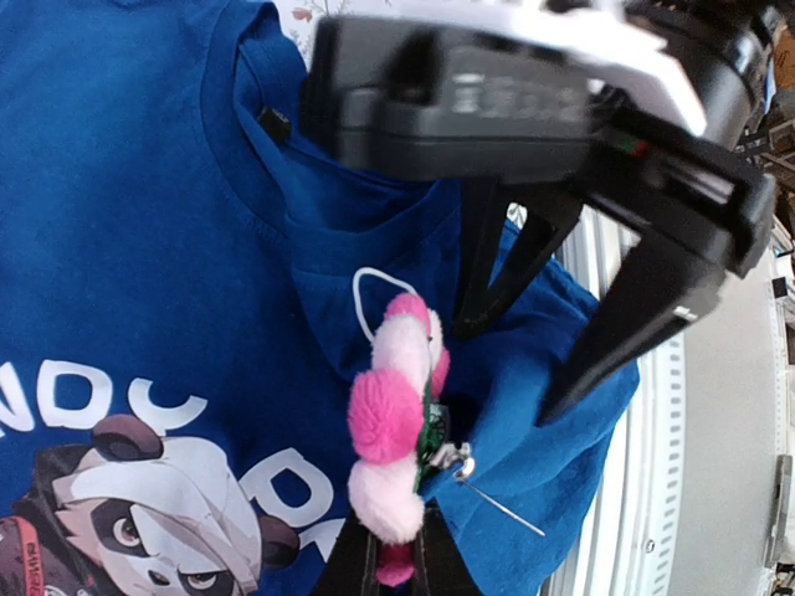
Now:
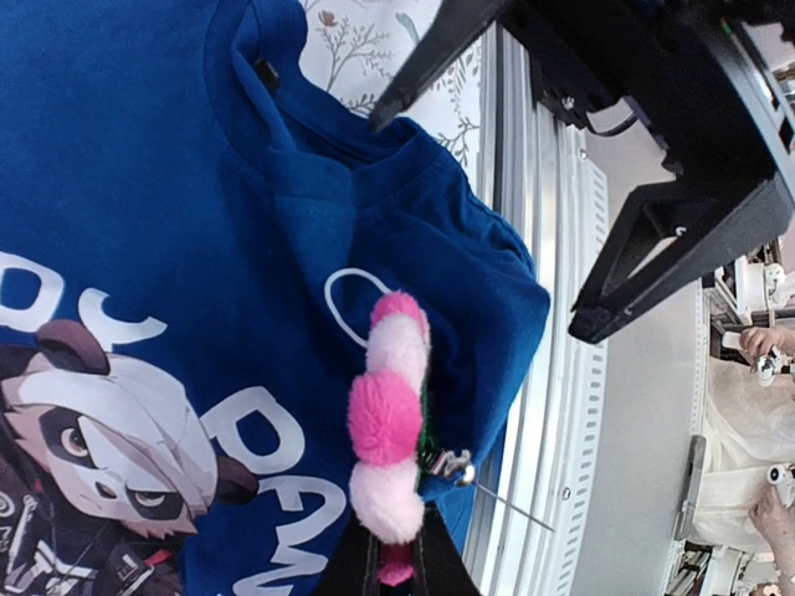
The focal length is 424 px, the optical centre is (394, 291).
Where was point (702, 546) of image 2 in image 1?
[793, 566]
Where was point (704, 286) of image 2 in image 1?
[777, 295]
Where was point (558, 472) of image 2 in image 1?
[640, 525]
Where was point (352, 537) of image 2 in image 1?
on the gripper
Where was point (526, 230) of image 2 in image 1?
[589, 275]
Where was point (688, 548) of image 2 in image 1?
[780, 570]
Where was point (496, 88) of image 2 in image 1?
hidden
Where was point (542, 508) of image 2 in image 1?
[625, 564]
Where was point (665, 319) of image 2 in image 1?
[741, 341]
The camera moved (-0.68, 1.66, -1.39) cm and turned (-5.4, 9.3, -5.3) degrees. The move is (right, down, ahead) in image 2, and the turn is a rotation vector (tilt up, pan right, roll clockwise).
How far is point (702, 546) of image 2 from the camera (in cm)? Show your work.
Same point in image 1: (793, 566)
Lens distortion: too large to triangulate
Depth ≈ 60.3 cm
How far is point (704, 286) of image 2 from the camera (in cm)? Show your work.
Same point in image 1: (777, 295)
Lens distortion: too large to triangulate
Depth ≈ 56.6 cm
